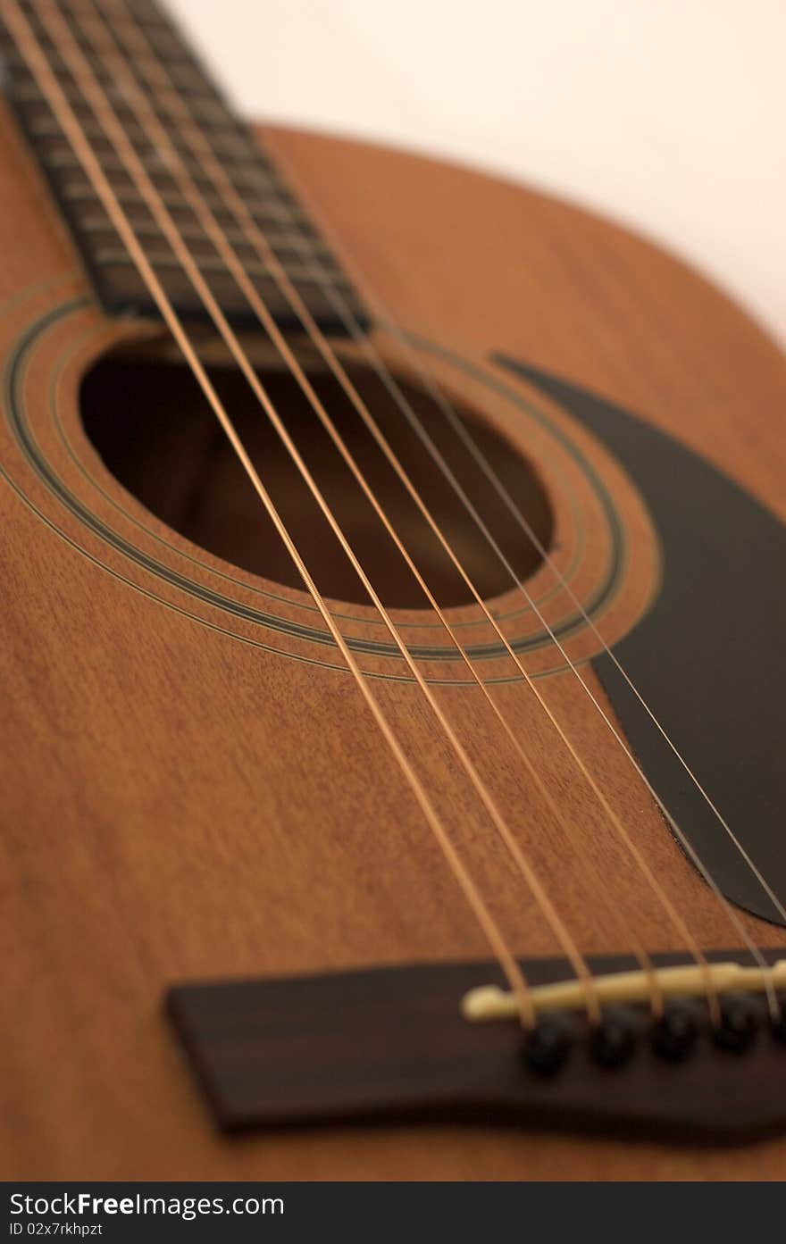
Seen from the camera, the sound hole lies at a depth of 40.1 centimetres.
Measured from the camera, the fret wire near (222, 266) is 40.2 centimetres away.
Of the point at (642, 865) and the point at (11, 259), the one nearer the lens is the point at (642, 865).
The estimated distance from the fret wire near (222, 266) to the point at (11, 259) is 4.3 centimetres.
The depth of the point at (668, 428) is 40.9 centimetres.
